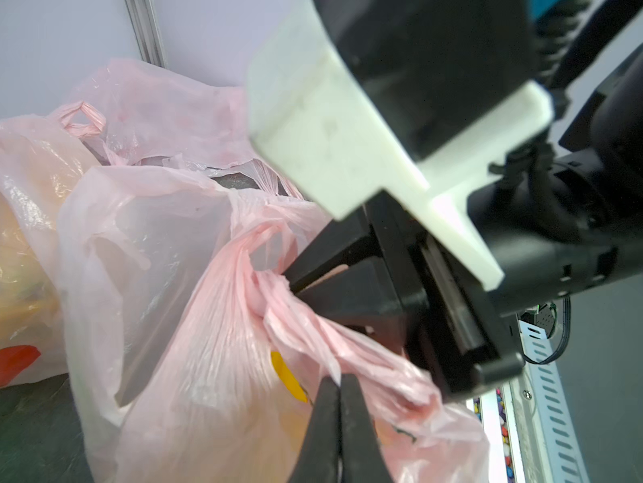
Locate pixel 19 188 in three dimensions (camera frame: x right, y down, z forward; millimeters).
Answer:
(-226, -38, 213)

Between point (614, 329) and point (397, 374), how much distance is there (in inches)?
21.07

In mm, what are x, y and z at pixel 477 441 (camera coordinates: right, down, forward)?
(51, 61, 87)

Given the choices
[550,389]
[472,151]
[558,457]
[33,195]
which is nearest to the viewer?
[472,151]

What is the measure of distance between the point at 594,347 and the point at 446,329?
1.530 ft

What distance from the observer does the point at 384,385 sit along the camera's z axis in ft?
0.285

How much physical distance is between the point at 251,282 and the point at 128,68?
0.647 metres

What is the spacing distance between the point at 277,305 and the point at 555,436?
385 millimetres

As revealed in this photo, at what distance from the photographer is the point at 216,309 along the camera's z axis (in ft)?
0.352

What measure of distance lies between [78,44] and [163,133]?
0.783 feet

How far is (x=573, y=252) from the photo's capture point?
0.299 ft

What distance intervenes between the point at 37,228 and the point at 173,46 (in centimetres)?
58.7

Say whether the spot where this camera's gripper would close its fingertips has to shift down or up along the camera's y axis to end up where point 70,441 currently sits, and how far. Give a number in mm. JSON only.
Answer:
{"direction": "down", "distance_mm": 107}

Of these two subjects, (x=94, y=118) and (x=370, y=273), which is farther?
(x=94, y=118)

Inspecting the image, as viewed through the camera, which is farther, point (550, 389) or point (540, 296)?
point (550, 389)

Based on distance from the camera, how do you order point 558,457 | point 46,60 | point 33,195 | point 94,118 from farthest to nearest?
1. point 46,60
2. point 94,118
3. point 558,457
4. point 33,195

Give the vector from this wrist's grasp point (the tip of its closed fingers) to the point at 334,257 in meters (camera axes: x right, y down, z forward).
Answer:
(0.001, -0.044, 0.011)

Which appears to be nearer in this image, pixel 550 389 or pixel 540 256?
pixel 540 256

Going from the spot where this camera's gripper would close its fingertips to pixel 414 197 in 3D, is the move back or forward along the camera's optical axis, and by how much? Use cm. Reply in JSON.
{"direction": "back", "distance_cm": 4.1}

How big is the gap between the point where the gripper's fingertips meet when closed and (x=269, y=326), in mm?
31

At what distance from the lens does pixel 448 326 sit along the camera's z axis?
8.9 cm

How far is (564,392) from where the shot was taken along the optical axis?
0.327m

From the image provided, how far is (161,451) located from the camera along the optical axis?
9.8 cm

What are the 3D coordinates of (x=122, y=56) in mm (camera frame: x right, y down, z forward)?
(-423, -370, 591)

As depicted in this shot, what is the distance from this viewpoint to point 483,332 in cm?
8.4

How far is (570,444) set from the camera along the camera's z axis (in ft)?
0.956

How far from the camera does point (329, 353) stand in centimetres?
8.9
